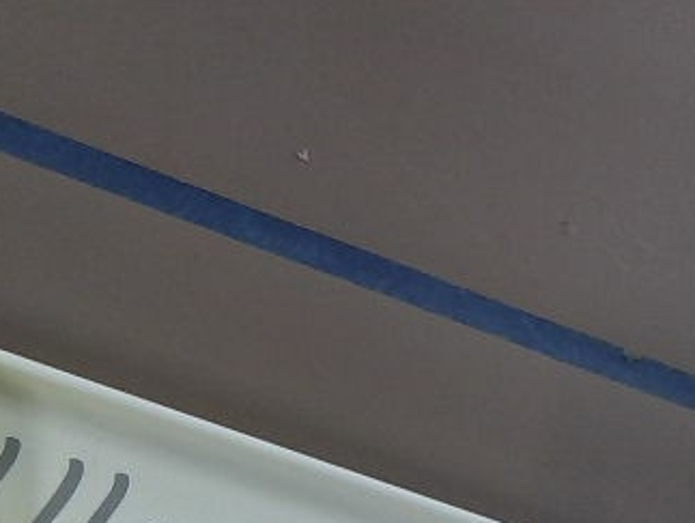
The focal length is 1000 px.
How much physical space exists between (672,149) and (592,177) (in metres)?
0.028

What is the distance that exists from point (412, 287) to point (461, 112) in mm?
53

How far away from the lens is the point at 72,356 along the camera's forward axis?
0.260m

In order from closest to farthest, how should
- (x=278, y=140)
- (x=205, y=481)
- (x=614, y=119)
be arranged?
(x=205, y=481) → (x=278, y=140) → (x=614, y=119)

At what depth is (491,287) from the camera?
0.932 ft

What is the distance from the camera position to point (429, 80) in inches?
11.46

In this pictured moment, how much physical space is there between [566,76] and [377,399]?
0.112m

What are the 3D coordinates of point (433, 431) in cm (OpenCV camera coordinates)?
(2.4, 4.7, 27.4)

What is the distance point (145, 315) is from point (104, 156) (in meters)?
0.044

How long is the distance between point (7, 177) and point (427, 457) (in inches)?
5.27

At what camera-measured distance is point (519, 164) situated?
11.49 inches

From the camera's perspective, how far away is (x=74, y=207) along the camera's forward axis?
10.49 inches

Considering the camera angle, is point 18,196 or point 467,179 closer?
point 18,196

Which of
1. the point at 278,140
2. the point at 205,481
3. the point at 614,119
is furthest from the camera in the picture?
the point at 614,119

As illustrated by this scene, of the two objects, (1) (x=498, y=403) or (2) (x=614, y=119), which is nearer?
(1) (x=498, y=403)

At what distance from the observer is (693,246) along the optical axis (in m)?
0.298

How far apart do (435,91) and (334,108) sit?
30 millimetres

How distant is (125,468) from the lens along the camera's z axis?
25.6 centimetres

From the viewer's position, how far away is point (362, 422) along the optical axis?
27.1 centimetres

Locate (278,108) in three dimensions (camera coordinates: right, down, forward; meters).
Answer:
(-0.019, -0.042, 0.281)

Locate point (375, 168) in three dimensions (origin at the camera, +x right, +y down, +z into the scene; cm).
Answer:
(0.8, -2.6, 28.4)

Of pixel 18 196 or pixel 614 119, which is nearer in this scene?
pixel 18 196

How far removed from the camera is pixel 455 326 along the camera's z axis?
28.0 cm
